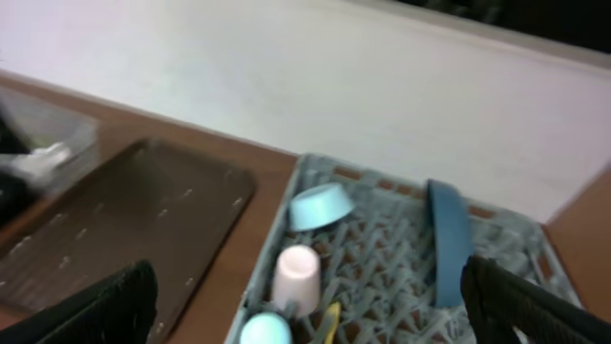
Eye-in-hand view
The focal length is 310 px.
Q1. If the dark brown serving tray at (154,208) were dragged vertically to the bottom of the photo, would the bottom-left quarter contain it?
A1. yes

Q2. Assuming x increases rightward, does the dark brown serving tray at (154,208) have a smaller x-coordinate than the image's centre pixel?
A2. yes

